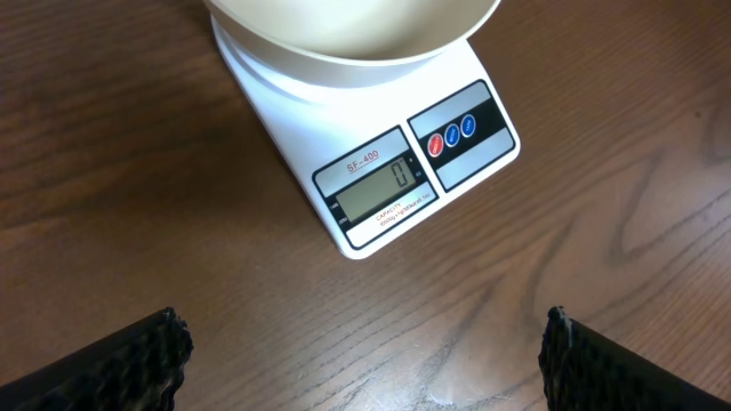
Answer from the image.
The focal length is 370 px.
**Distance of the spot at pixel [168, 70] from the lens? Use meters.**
approximately 0.232 m

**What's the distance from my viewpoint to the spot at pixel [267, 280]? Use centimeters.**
approximately 22.7 cm

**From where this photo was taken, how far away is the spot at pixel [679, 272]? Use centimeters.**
approximately 30.1 cm

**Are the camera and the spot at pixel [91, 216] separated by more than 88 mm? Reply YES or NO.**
YES

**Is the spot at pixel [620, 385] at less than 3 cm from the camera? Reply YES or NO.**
NO

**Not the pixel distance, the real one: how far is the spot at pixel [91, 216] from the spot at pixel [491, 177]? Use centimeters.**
approximately 25.9 cm

